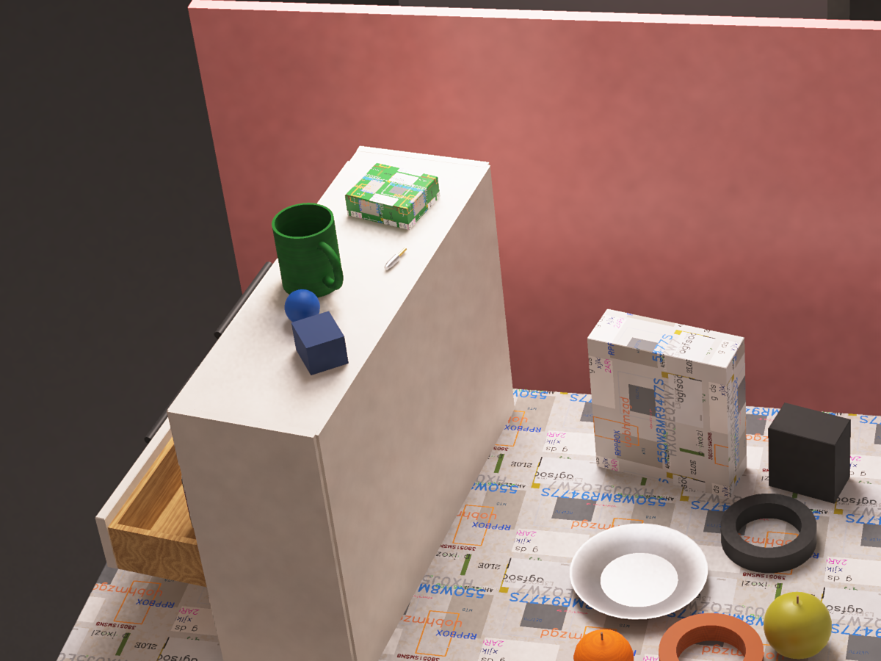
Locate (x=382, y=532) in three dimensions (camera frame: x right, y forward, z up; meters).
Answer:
(-0.064, 2.426, -0.223)

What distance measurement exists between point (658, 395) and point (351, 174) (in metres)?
0.446

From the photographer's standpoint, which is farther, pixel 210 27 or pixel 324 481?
pixel 210 27

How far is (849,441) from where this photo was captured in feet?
8.525

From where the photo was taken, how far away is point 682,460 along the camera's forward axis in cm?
262.5

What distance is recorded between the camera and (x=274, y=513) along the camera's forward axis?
230.3cm

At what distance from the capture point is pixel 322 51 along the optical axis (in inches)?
110.48

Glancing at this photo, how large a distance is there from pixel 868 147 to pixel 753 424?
368 millimetres

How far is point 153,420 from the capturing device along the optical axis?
4.093m

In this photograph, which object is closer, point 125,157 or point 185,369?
point 185,369

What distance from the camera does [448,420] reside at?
8.441 ft

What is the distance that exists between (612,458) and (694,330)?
0.209 metres

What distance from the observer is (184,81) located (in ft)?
16.679

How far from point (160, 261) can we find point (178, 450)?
2.242m

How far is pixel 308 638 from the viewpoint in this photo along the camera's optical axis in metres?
2.409

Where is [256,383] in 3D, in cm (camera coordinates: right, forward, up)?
(-19.2, 229.3, -5.5)
